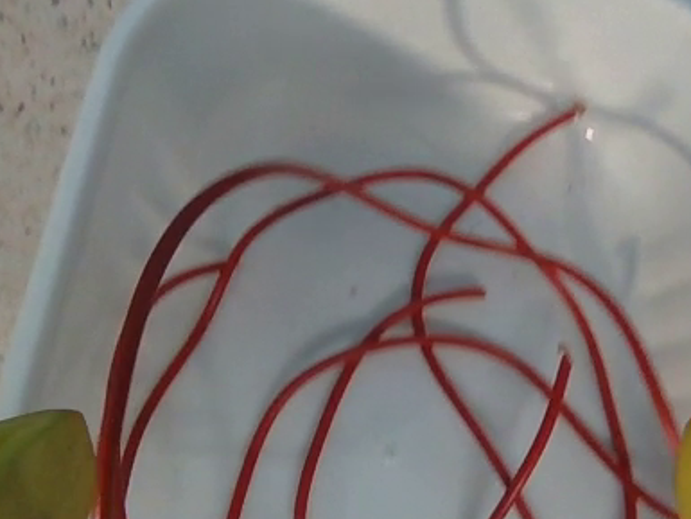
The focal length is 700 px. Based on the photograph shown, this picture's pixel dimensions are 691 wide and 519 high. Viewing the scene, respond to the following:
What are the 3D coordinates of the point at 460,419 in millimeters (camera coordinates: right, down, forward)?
(32, 44, 199)

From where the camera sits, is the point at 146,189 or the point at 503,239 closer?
the point at 146,189

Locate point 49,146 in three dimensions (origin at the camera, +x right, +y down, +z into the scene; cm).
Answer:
(-9.2, -3.5, 21.7)

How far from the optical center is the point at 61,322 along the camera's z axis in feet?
0.49

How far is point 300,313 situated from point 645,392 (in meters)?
0.10

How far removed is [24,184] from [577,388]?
6.90 inches

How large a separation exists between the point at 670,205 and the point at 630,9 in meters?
0.06

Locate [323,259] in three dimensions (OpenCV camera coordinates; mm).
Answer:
(-6, 0, 208)

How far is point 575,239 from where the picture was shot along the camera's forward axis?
0.21 metres

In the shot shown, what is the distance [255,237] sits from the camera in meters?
0.21

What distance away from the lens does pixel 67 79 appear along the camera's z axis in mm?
223

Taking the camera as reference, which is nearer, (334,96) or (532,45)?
(532,45)

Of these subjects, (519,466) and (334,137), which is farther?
(334,137)

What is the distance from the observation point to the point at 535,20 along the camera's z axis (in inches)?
7.14

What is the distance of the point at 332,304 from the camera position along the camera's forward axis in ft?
0.67

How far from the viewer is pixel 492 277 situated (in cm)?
20.9

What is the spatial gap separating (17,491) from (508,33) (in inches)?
6.33

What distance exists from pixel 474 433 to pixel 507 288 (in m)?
0.04

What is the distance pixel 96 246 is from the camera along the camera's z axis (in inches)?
6.21

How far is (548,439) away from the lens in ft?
0.65

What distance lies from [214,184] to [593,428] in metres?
0.13
